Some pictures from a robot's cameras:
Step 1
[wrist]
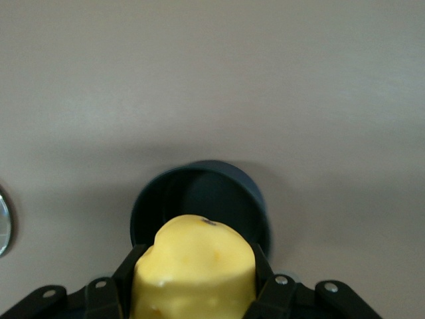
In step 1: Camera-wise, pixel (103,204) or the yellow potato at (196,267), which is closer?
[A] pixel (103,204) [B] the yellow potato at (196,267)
[B] the yellow potato at (196,267)
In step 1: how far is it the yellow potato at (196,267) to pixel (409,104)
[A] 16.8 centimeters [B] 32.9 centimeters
[B] 32.9 centimeters
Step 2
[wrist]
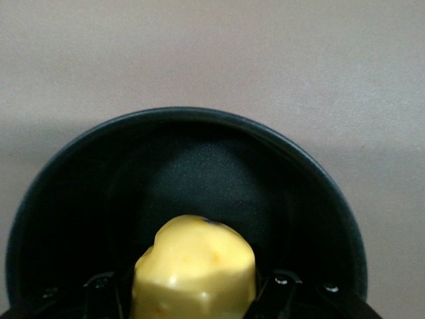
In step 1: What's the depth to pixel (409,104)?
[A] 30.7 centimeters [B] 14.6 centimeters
[A] 30.7 centimeters
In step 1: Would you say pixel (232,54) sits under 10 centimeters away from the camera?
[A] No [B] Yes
[A] No
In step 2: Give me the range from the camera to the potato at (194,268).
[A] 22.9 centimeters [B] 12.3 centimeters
[B] 12.3 centimeters
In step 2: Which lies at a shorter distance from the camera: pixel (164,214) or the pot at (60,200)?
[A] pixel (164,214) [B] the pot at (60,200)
[B] the pot at (60,200)
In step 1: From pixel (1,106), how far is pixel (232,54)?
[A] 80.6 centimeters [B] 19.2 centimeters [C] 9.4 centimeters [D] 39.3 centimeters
[D] 39.3 centimeters
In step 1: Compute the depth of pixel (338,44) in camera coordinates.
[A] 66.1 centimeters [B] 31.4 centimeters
[B] 31.4 centimeters
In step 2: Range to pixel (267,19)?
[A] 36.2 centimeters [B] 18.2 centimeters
[B] 18.2 centimeters
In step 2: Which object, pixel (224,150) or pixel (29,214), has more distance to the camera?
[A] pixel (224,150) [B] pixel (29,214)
[A] pixel (224,150)
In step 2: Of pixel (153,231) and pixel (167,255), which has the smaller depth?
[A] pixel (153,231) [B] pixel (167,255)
[B] pixel (167,255)
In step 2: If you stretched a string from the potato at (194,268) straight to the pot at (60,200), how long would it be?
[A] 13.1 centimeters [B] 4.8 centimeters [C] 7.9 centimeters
[C] 7.9 centimeters
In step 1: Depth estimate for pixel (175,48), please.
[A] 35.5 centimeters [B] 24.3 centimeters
[A] 35.5 centimeters
